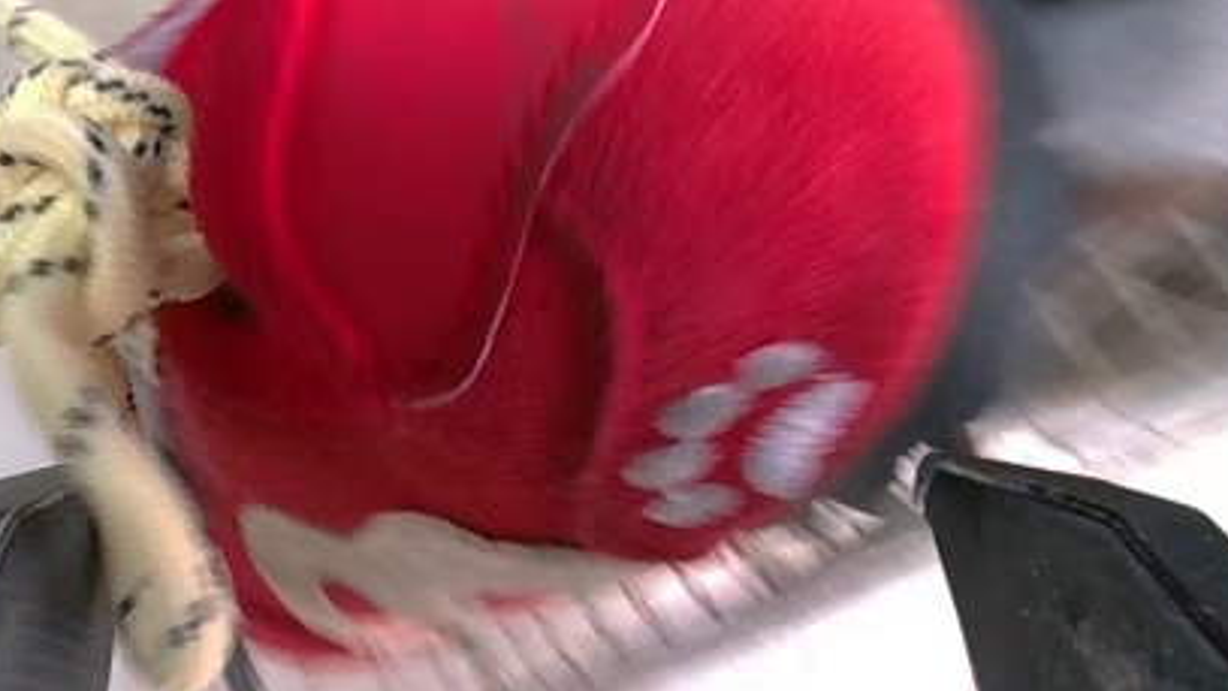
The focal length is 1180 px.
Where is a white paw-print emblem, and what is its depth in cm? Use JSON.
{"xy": [788, 454], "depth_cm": 8.6}
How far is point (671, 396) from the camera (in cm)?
8.1
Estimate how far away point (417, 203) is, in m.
0.08
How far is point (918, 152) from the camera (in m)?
0.08
